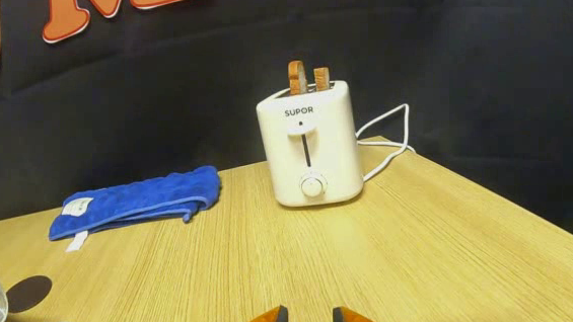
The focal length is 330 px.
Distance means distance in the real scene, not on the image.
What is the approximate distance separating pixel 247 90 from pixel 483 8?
493 mm

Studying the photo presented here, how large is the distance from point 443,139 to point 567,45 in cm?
35.0

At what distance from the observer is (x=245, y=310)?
25.6 cm

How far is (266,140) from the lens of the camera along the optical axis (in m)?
0.433

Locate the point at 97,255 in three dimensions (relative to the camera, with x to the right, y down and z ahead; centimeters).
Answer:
(-28.2, 15.6, 40.7)

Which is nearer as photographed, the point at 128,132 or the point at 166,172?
the point at 128,132

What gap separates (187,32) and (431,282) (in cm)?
59.1

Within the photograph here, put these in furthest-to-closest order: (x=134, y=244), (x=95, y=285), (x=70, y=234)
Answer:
(x=70, y=234) > (x=134, y=244) > (x=95, y=285)

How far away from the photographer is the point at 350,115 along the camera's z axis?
1.320 feet

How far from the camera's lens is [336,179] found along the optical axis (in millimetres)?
413

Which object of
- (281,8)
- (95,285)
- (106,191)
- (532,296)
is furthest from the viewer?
(106,191)

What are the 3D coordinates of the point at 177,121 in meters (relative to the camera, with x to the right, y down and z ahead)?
(-0.219, -0.092, 0.628)

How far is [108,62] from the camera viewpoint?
555 mm

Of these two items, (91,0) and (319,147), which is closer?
(319,147)

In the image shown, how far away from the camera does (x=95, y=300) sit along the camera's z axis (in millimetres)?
293

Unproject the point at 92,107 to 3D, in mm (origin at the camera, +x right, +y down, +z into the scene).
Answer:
(-407, -128, 590)

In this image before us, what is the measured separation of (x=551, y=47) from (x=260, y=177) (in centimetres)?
60.4

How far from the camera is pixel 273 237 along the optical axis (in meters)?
0.385

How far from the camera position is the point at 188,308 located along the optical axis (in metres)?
0.270

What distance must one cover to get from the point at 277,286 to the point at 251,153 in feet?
1.401

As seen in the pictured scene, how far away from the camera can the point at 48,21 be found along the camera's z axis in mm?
484

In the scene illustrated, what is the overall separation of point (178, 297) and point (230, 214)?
204 mm

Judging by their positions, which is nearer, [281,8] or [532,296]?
[532,296]
